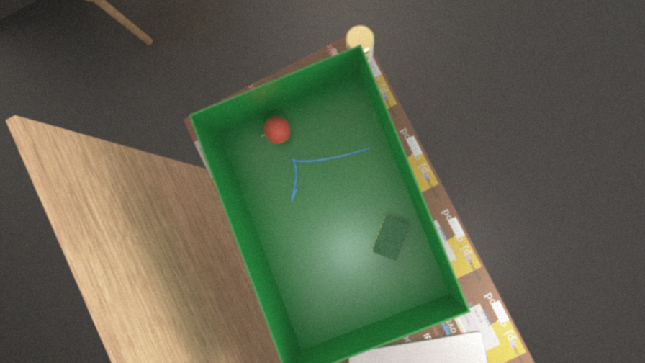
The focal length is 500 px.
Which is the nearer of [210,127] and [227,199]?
[227,199]

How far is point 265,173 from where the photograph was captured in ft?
4.224

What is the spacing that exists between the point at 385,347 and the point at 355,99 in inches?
24.51

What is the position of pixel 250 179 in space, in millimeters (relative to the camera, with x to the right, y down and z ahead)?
(-186, -5, 1290)

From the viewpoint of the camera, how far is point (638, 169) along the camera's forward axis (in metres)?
1.898

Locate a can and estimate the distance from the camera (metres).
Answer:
[361, 38], 1.169 metres

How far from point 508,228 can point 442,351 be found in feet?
2.793

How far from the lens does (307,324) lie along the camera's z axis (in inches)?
49.45

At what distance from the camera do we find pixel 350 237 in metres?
1.261

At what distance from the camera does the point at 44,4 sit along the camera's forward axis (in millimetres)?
2123

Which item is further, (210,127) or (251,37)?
(251,37)

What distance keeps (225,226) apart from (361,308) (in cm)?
81.1

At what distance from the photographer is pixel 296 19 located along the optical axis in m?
2.035

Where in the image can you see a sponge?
(390, 238)

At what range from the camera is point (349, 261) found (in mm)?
1258

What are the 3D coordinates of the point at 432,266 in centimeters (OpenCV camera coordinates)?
(27.3, 21.1, 124.1)

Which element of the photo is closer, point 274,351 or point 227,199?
point 227,199

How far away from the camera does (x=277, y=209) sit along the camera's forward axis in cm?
127.9

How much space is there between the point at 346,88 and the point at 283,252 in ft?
1.470
